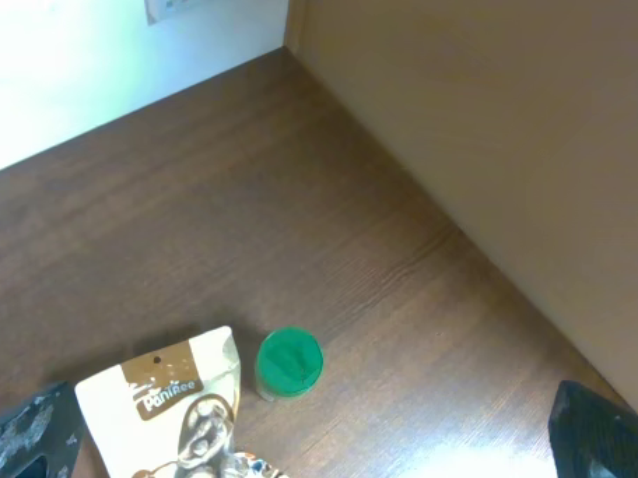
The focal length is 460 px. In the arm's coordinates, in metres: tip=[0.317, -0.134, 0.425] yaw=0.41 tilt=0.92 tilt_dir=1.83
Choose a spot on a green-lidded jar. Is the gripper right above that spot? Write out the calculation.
Green-lidded jar: pixel (290, 354)
Going straight down, the gripper lands at: (242, 456)
Error right in the picture ≈ 0.039 m
Error up in the picture ≈ 0.091 m
Picture right, in the arm's axes = (cos(yaw), sin(yaw)) = (cos(0.41), sin(0.41)) = (0.917, 0.399)
Picture up, in the arm's axes = (-sin(yaw), cos(yaw)) = (-0.399, 0.917)
Move = error right · picture right + error up · picture up = 0.039 · (0.917, 0.399) + 0.091 · (-0.399, 0.917) = (-0.001, 0.099) m
New position = tip + move = (0.317, -0.134) + (-0.001, 0.099) = (0.316, -0.035) m
Length of the move = √((-0.001)² + 0.099²) = 0.099 m
Lined up (within 0.02 m)? 0.099 ≥ 0.02, so no
